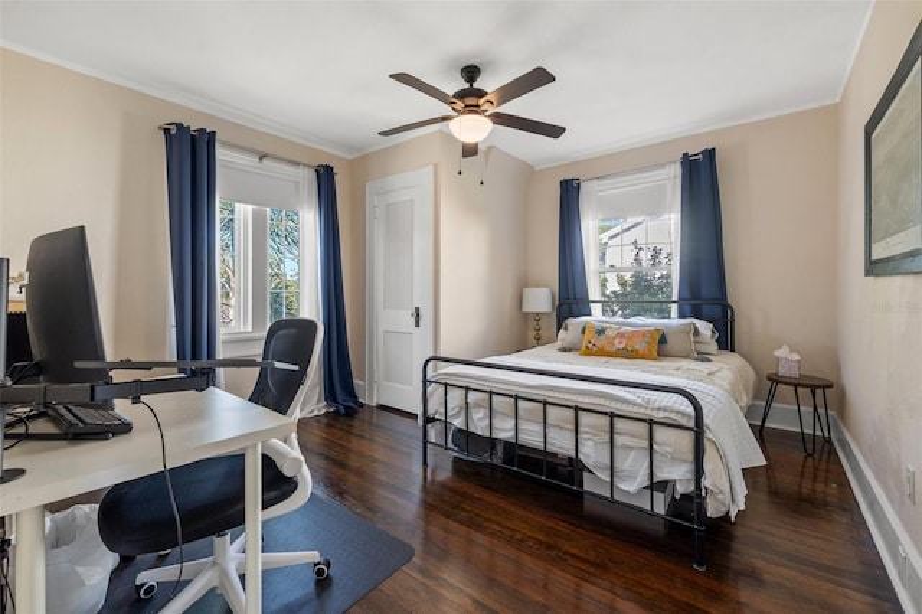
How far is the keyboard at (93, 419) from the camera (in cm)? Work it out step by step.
Edge pixels: (52, 421), (130, 421)
Real size ≈ 19.9 cm
Size in the image = 130 - 52 = 78 px
Focal length ≈ 410 px
Depth = focal length * real size / size in the image = 410 * 19.9 / 78 = 104.6 cm
